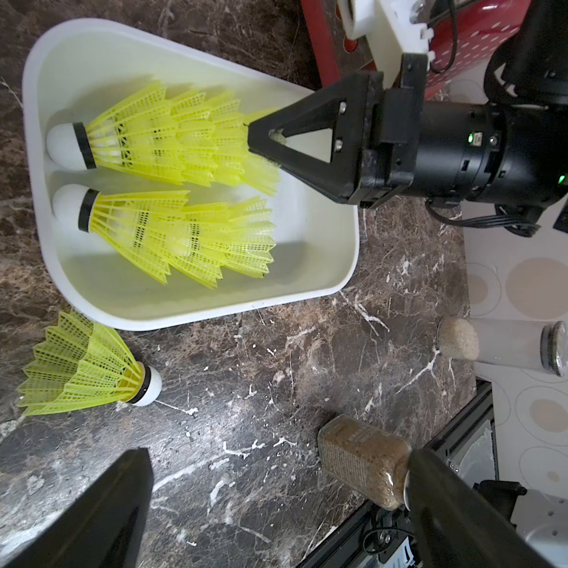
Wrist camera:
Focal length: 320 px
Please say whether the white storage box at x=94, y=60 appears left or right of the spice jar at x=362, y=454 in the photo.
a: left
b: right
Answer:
a: left
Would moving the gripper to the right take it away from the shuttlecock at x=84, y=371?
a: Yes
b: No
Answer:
a: Yes
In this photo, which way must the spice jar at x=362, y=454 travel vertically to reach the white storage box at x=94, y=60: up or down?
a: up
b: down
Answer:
a: up
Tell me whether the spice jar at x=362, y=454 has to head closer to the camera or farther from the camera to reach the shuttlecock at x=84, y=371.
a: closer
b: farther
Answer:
a: closer
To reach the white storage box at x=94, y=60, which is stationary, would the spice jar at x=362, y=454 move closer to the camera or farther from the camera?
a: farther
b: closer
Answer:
b: closer
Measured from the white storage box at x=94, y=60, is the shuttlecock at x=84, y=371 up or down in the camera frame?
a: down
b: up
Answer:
a: down
